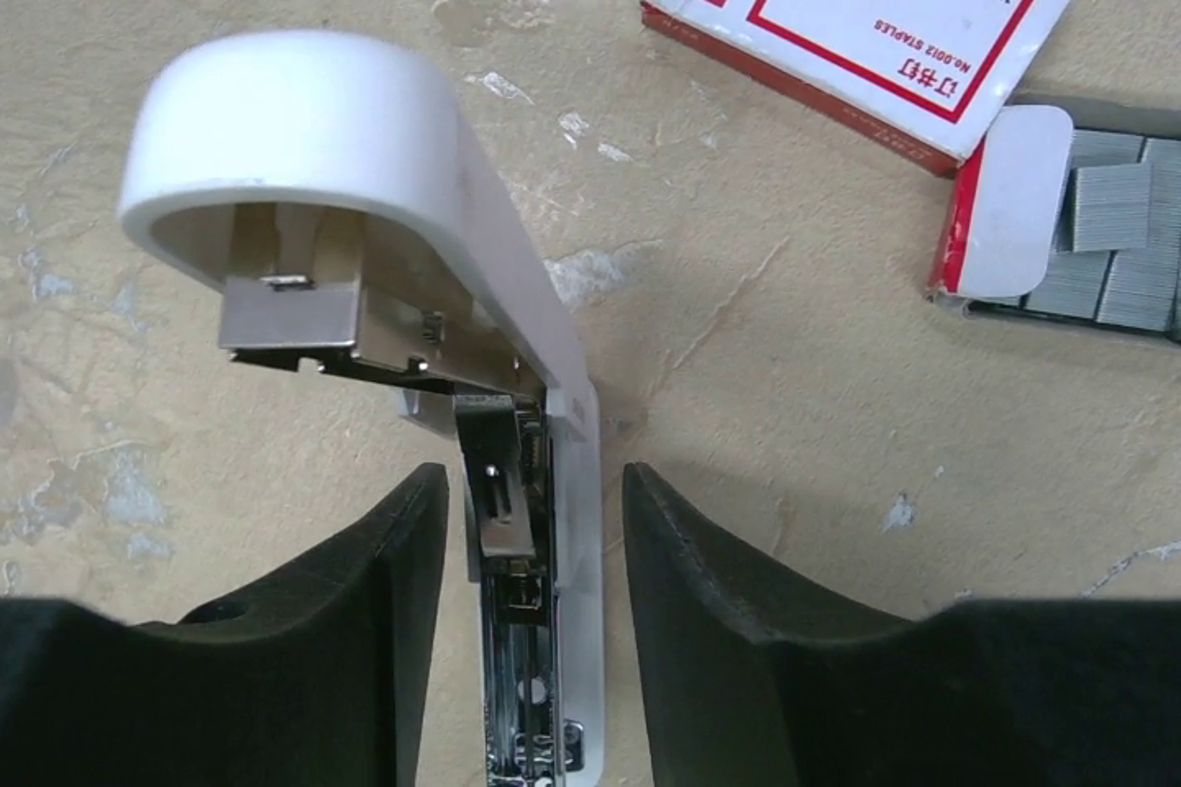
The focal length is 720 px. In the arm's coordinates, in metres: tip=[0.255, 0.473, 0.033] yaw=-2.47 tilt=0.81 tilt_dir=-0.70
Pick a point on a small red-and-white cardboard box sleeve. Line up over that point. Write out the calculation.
Small red-and-white cardboard box sleeve: pixel (1007, 184)
Where the gripper would land: (533, 478)
Gap right in the picture: about 0.087 m
Gap up in the picture: about 0.056 m
Picture right, in the arm's axes = (cos(yaw), sin(yaw)) = (cos(-2.47), sin(-2.47)) = (-0.783, -0.622)
Picture up, in the arm's axes = (-sin(yaw), cos(yaw)) = (0.622, -0.783)
Move = gap right * picture right + gap up * picture up = 0.087 * (-0.783, -0.622) + 0.056 * (0.622, -0.783) = (-0.033, -0.098) m
Target = tip + move = (0.255, 0.473) + (-0.033, -0.098) = (0.222, 0.375) m
Distance to move = sqrt((-0.033)^2 + (-0.098)^2) = 0.103 m
Lined up to begin with (within 0.02 m)? 0.103 >= 0.02, so no
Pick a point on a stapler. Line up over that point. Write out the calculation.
Stapler: pixel (317, 195)
Where the gripper would land: (533, 478)
Gap right in the picture: about 0.005 m (measured in the arm's xy plane; from this camera angle, the point appears left of the landing spot)
Gap up in the picture: about 0.040 m
Picture right, in the arm's axes = (cos(yaw), sin(yaw)) = (cos(-2.47), sin(-2.47)) = (-0.783, -0.622)
Picture up, in the arm's axes = (-sin(yaw), cos(yaw)) = (0.622, -0.783)
Move = gap right * picture right + gap up * picture up = 0.005 * (-0.783, -0.622) + 0.040 * (0.622, -0.783) = (0.021, -0.034) m
Target = tip + move = (0.255, 0.473) + (0.021, -0.034) = (0.276, 0.439) m
Distance to move = sqrt(0.021^2 + (-0.034)^2) = 0.040 m
Lined up to begin with (within 0.02 m)? 0.040 >= 0.02, so no
